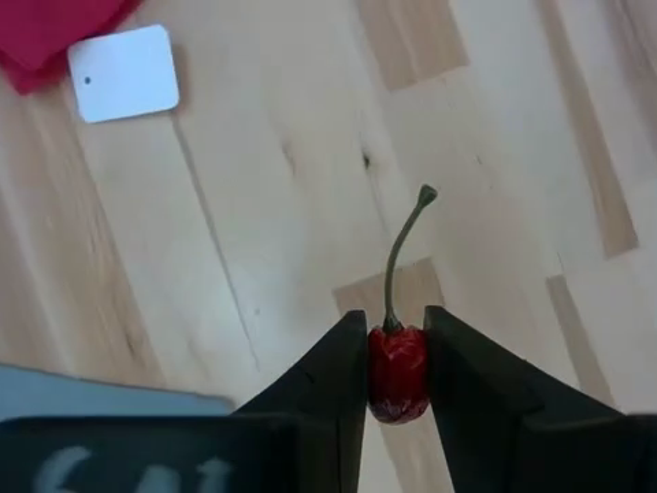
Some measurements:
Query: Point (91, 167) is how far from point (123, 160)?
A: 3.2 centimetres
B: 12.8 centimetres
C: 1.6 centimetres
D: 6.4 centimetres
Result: C
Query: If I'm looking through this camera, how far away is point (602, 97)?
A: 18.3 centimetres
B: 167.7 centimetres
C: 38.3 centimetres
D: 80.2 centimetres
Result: A
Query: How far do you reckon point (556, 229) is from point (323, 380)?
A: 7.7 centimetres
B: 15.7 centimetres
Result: B
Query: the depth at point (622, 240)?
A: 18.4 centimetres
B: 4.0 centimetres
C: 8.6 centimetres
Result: A
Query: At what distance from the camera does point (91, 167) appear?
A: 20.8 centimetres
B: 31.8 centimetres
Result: A
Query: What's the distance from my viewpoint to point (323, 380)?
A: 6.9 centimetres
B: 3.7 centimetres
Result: A
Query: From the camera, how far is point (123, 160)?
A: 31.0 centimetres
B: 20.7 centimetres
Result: B
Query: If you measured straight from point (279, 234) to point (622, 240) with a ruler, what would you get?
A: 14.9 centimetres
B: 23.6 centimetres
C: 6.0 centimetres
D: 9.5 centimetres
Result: A
